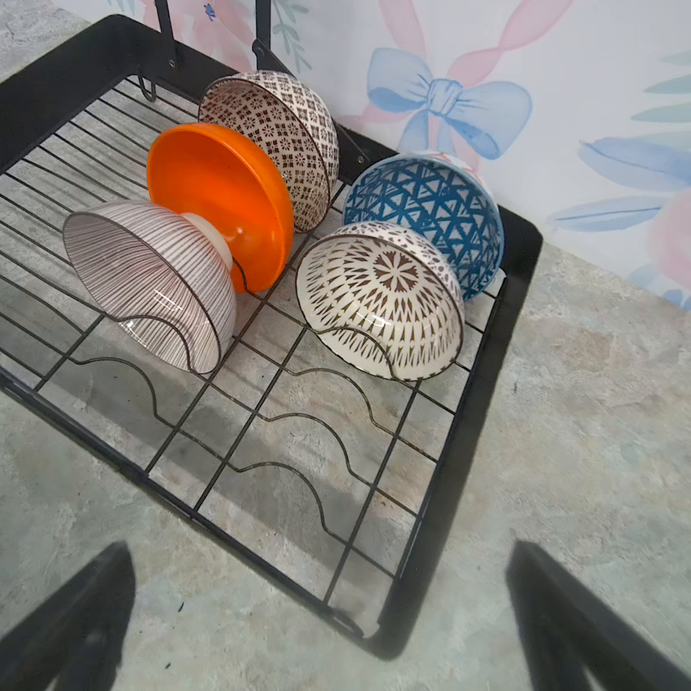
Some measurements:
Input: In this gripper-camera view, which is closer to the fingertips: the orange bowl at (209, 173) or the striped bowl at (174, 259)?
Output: The striped bowl
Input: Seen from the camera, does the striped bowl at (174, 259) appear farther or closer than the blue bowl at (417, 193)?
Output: Closer
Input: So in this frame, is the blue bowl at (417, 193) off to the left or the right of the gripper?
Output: Right
